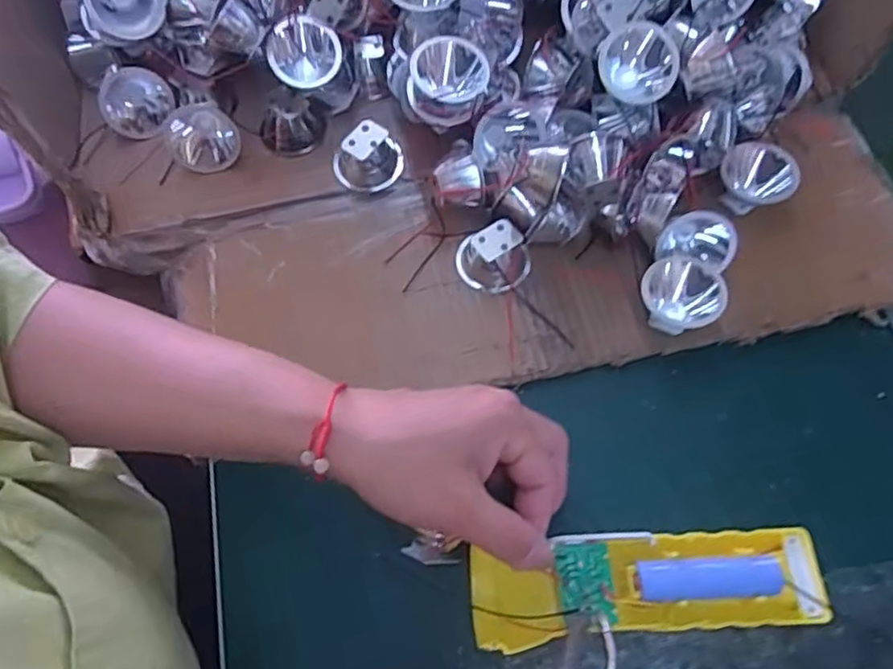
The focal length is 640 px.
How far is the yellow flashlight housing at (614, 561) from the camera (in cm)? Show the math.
Edges: (470, 602), (819, 567)
True size ≈ 16.3 cm
Apparent size = √((819 - 470)² + (602 - 567)²) = 351 px
Depth = focal length × true size / apparent size = 640 × 16.3 / 351 = 29.7 cm
